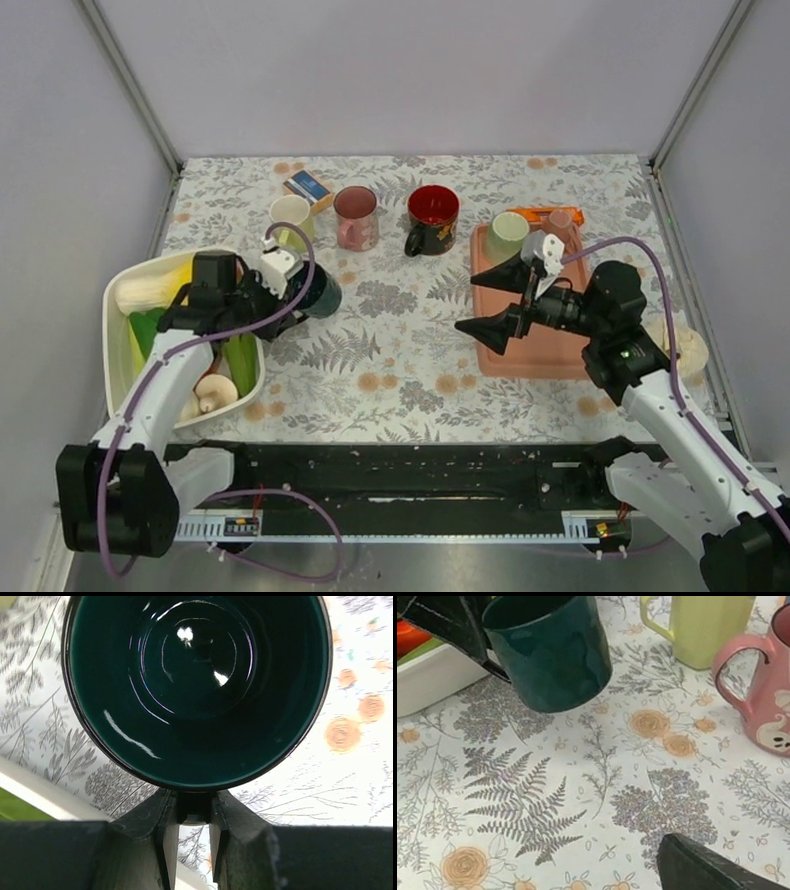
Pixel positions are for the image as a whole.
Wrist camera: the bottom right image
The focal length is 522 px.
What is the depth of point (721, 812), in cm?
45.8
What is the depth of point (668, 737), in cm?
51.8
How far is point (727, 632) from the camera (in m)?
0.523
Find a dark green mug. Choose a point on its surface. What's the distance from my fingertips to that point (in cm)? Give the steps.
Where the fingertips would meet: pixel (517, 845), depth ~ 14.9 cm
Dark green mug: pixel (547, 632), depth ~ 36.8 cm
Ahead = object depth - fingertip depth = 36.8 - 14.9 = 21.9 cm
Right of the fingertips ~ 2.0 cm
Down from the fingertips ~ -12.4 cm
Distance = sqrt(ahead**2 + right**2 + down**2) = sqrt(21.9**2 + 2.0**2 + (-12.4)**2) = 25.2 cm
